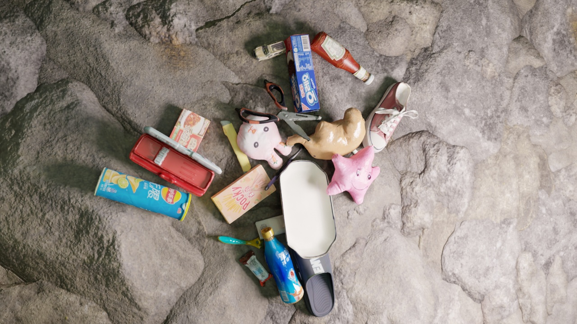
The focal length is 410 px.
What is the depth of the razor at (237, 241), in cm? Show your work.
Edge pixels: (218, 240), (262, 242)
True size parallel to the image plane ≈ 11.6 cm
Size in the image = √((262 − 218)² + (242 − 240)²) = 44 px
Depth = focal length × true size ÷ size in the image = 410 × 11.6 ÷ 44 = 108.1 cm
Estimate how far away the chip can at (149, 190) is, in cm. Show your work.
Edge pixels: (98, 180), (188, 208)
True size parallel to the image plane ≈ 22.6 cm
Size in the image = √((188 − 98)² + (208 − 180)²) = 94 px
Depth = focal length × true size ÷ size in the image = 410 × 22.6 ÷ 94 = 98.6 cm
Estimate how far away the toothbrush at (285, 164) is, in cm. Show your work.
Edge pixels: (302, 145), (264, 189)
True size parallel to the image plane ≈ 15.8 cm
Size in the image = √((302 − 264)² + (189 − 145)²) = 58 px
Depth = focal length × true size ÷ size in the image = 410 × 15.8 ÷ 58 = 111.7 cm
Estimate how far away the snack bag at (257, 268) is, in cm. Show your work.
Edge pixels: (244, 254), (268, 280)
True size parallel to the image plane ≈ 9.4 cm
Size in the image = √((268 − 244)² + (280 − 254)²) = 35 px
Depth = focal length × true size ÷ size in the image = 410 × 9.4 ÷ 35 = 110.1 cm
